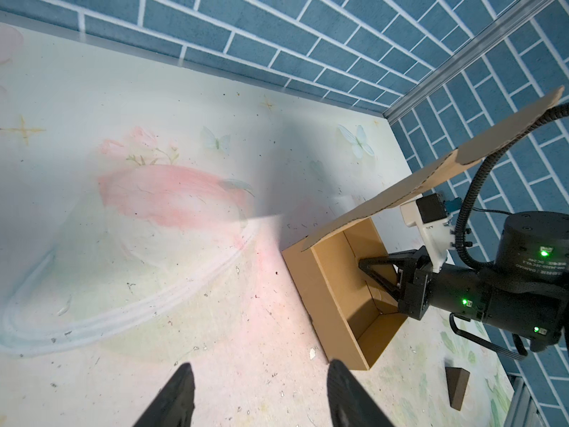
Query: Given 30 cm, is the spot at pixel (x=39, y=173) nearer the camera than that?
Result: Yes.
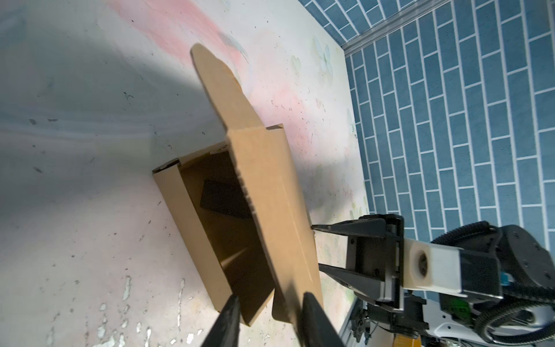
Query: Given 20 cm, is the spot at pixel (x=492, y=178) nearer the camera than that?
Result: No.
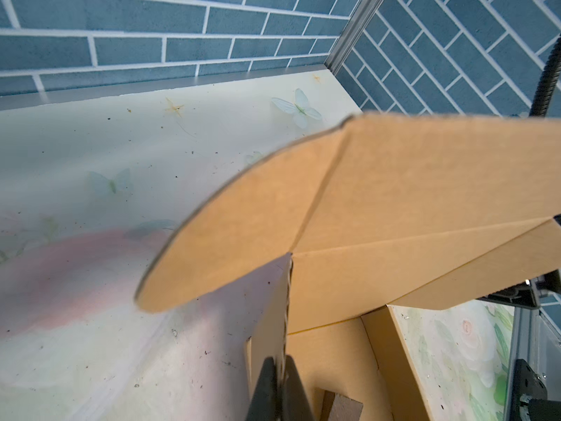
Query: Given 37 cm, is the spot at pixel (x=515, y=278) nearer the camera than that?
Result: Yes.
